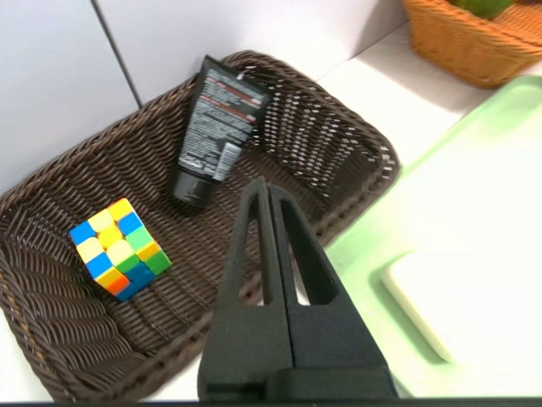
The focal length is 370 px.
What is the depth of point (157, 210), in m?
0.385
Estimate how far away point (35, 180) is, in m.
0.295
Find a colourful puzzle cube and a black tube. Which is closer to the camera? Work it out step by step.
Colourful puzzle cube: at (119, 247), depth ≈ 29.7 cm
Black tube: at (215, 132), depth ≈ 33.6 cm
Compare the depths: 29.7 < 33.6
Closer to the camera: colourful puzzle cube
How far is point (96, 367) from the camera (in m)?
0.251
